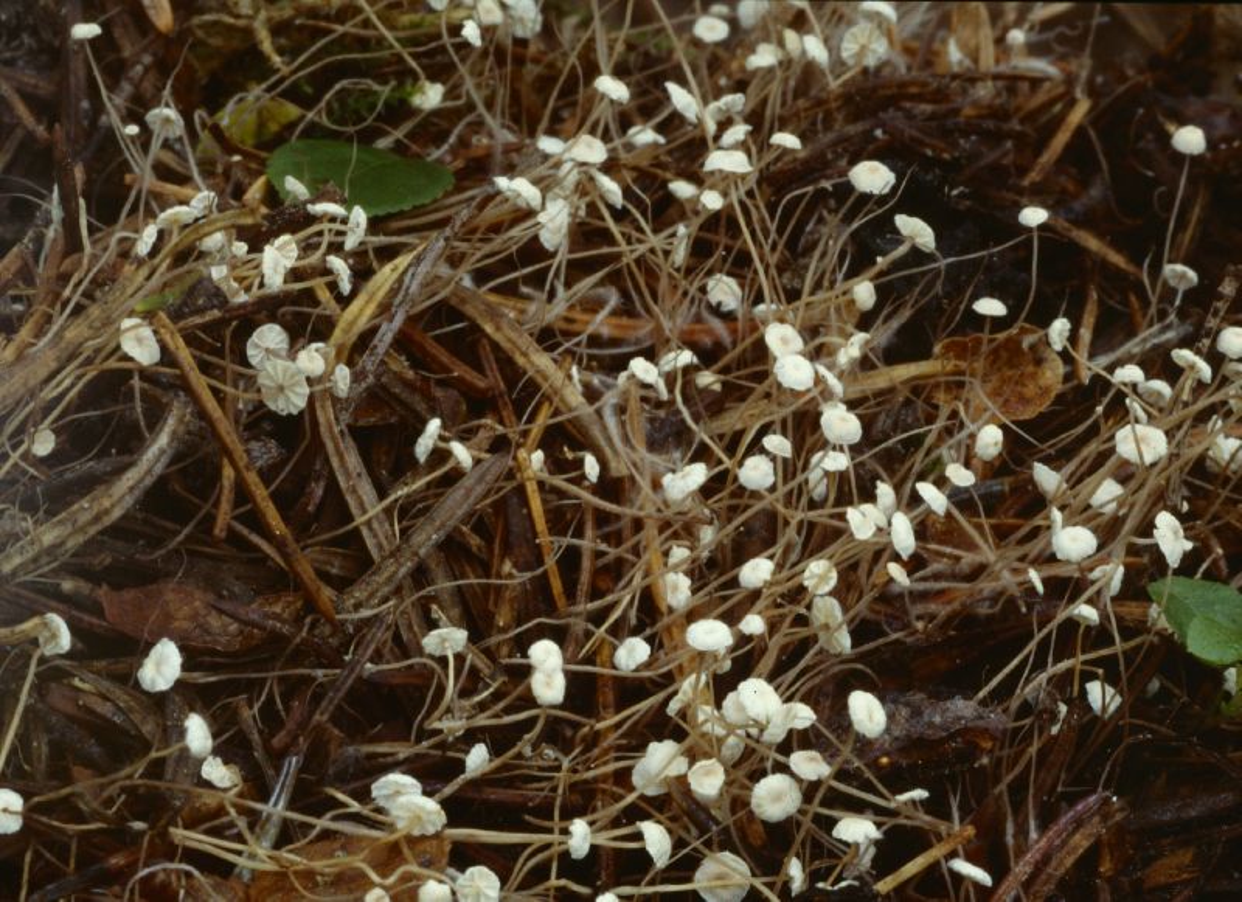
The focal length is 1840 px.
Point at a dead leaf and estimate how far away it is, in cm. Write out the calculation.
Location: (188, 615)
Endpoints: (100, 603), (292, 621)
Apparent size = sqrt((292 - 100)^2 + (621 - 603)^2) = 193 px
Real size ≈ 1.5 cm
Depth = focal length * real size / apparent size = 1840 * 1.5 / 193 = 14.3 cm
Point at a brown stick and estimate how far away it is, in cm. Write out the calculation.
Location: (242, 469)
Endpoints: (156, 314), (333, 621)
Apparent size = sqrt((333 - 156)^2 + (621 - 314)^2) = 354 px
Real size ≈ 2.8 cm
Depth = focal length * real size / apparent size = 1840 * 2.8 / 354 = 14.6 cm
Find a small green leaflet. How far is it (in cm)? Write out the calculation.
Location: (359, 174)
Endpoints: (267, 159), (451, 187)
Apparent size = sqrt((451 - 267)^2 + (187 - 159)^2) = 186 px
Real size ≈ 1.6 cm
Depth = focal length * real size / apparent size = 1840 * 1.6 / 186 = 15.8 cm
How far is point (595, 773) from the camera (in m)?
0.139
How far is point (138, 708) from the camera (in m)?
0.140
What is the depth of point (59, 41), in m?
0.168
